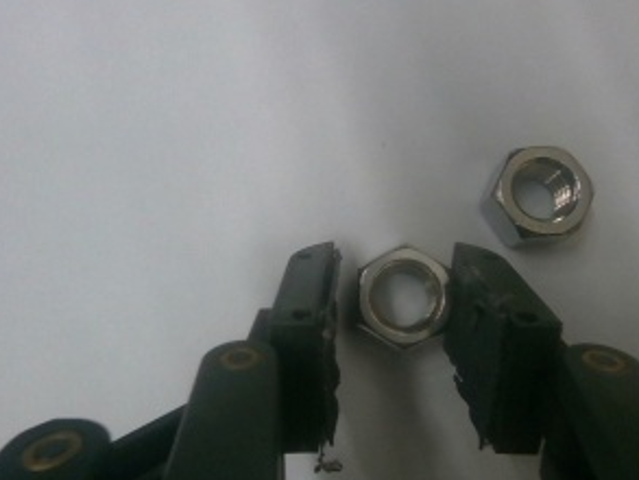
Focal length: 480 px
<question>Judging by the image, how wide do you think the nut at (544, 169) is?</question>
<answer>It measures about 2.0 centimeters.</answer>
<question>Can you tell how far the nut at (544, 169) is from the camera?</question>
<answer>It's 10.9 centimeters away.</answer>
